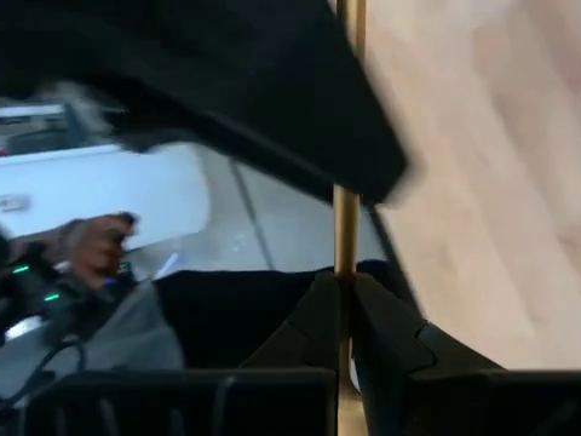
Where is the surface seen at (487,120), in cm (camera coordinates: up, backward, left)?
(7.2, -28.1, -14.5)

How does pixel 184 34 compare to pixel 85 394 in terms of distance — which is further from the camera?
pixel 184 34

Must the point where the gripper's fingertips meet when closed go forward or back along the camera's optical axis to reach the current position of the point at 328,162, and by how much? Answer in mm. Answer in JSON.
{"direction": "back", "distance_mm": 36}

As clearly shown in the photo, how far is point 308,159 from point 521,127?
252 mm

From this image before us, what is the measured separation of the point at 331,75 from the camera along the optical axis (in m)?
0.069

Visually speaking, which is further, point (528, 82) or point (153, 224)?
point (153, 224)

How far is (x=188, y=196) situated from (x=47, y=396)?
9.811 ft

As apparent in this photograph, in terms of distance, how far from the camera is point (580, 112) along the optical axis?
0.231 metres

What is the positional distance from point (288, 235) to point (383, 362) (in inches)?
89.71

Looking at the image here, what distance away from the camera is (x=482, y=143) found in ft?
0.943

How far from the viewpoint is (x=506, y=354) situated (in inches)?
12.24

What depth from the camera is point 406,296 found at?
39.1cm

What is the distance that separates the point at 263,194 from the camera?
8.181 feet

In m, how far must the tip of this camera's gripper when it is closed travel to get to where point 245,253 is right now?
2.674

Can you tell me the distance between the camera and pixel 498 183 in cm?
28.5

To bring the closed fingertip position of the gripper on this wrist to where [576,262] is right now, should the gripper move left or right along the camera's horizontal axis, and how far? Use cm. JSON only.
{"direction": "right", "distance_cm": 17.6}

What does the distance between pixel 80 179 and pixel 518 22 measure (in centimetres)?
295.8

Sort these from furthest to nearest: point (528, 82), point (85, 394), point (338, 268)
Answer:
1. point (528, 82)
2. point (338, 268)
3. point (85, 394)

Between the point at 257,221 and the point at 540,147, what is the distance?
7.956 feet

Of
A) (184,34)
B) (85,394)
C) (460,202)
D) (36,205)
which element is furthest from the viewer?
(36,205)

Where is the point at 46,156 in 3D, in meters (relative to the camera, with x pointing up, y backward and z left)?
(0.410, -2.708, 1.634)

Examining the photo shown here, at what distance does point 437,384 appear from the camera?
5.2cm

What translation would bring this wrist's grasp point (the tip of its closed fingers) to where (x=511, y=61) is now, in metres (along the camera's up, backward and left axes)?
(0.126, -0.149, -0.134)

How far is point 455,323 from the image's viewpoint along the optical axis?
13.70 inches

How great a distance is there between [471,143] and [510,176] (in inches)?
1.52

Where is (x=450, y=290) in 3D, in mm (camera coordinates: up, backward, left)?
(-64, -343, -144)

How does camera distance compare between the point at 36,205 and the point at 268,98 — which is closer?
the point at 268,98
